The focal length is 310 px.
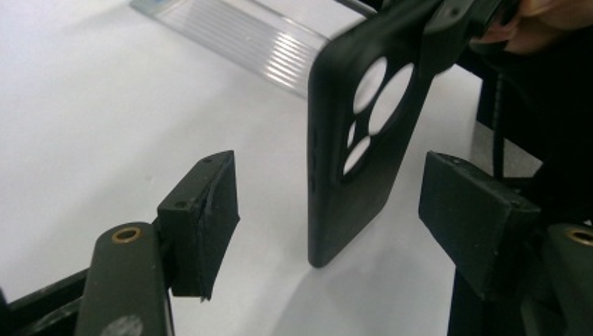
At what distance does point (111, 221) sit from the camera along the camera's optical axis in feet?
0.66

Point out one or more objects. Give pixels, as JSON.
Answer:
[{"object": "case", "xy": [366, 133]}]

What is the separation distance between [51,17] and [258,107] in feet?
0.69

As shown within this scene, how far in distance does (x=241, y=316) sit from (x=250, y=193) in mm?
89

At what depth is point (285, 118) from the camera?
0.30 meters

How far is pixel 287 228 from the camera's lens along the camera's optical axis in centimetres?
23.5

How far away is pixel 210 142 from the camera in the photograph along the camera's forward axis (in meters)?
0.26

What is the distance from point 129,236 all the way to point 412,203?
259 mm

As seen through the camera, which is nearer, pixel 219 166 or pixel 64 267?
pixel 219 166

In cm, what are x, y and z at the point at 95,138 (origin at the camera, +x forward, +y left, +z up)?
(23.2, 15.3, 2.3)

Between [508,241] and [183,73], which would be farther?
[183,73]

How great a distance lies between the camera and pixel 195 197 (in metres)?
0.07

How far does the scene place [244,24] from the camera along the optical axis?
362mm

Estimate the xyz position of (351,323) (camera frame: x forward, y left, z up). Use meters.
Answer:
(0.209, -0.037, -0.107)

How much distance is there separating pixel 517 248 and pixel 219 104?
260mm

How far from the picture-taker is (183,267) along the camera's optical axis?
73 mm

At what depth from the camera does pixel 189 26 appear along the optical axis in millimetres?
334
